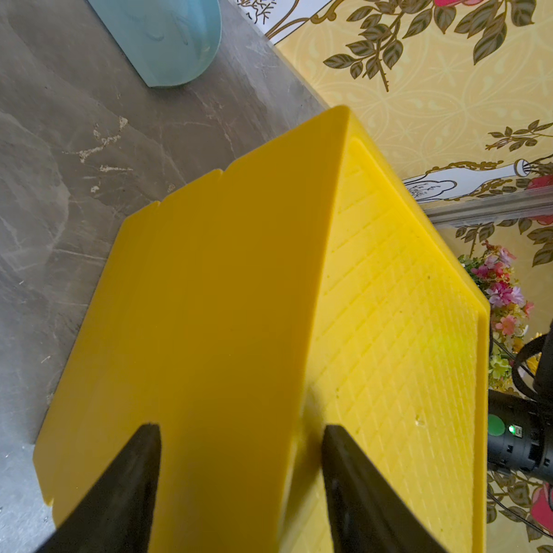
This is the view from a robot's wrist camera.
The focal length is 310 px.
### Can you tell me how I should move the hand, sideways, vertically and forward or back, to get to the blue dustpan?
Left by 6.9cm, then up by 14.6cm, then forward by 31.8cm

